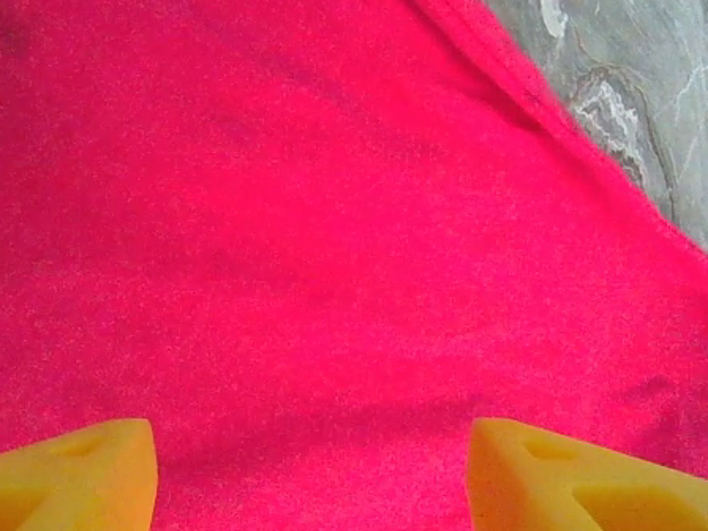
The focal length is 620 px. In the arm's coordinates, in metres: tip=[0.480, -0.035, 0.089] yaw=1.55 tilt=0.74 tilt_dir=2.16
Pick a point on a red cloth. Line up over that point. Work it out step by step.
Red cloth: at (169, 136)
Where the gripper would land: (144, 358)
Offset right in the picture ≈ 0.006 m
Offset up in the picture ≈ 0.052 m
Picture right, in the arm's axes = (cos(yaw), sin(yaw)) = (cos(1.55), sin(1.55)) = (0.021, 1.000)
Picture up, in the arm's axes = (-sin(yaw), cos(yaw)) = (-1.000, 0.021)
Move = offset right · picture right + offset up · picture up = 0.006 · (0.021, 1.000) + 0.052 · (-1.000, 0.021) = (-0.052, 0.007) m
Target = tip + move = (0.480, -0.035) + (-0.052, 0.007) = (0.428, -0.028) m
Length of the move = √((-0.052)² + 0.007²) = 0.052 m
Lined up before moving (within 0.02 m)? 0.052 ≥ 0.02, so no
